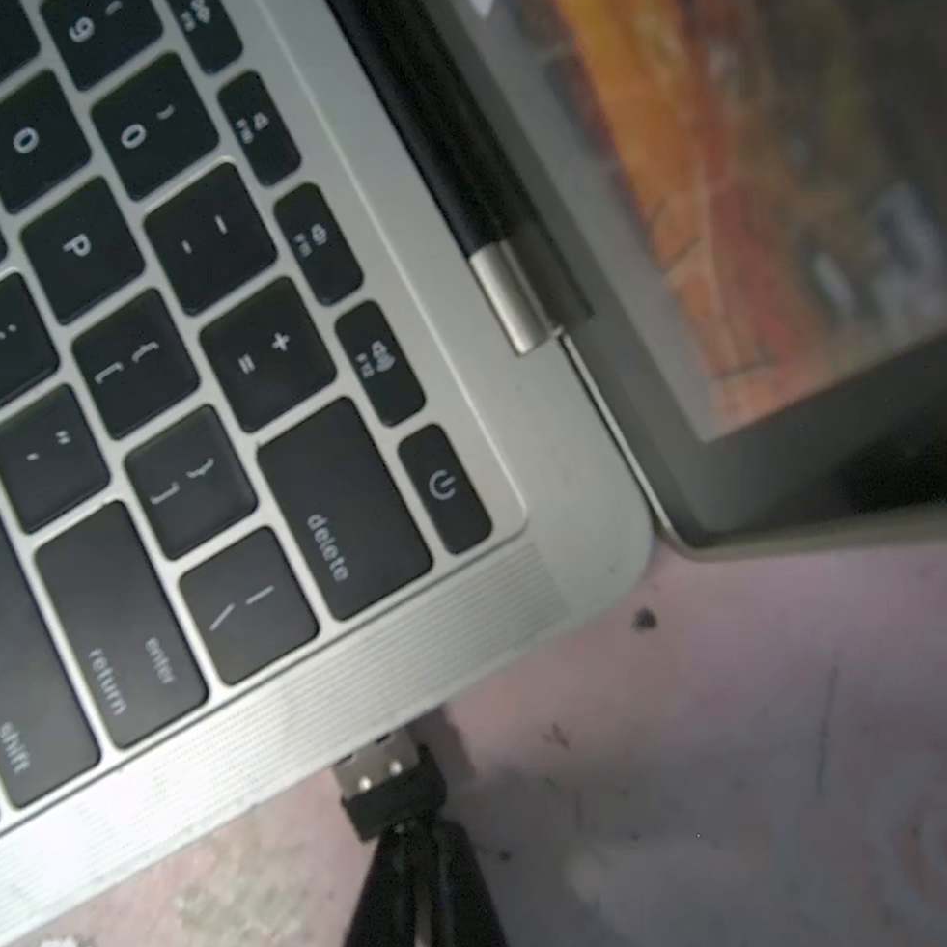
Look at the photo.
the wireless mouse receiver_width - 0.015 m
the wireless mouse receiver depth from viewpoint - 0.096 m
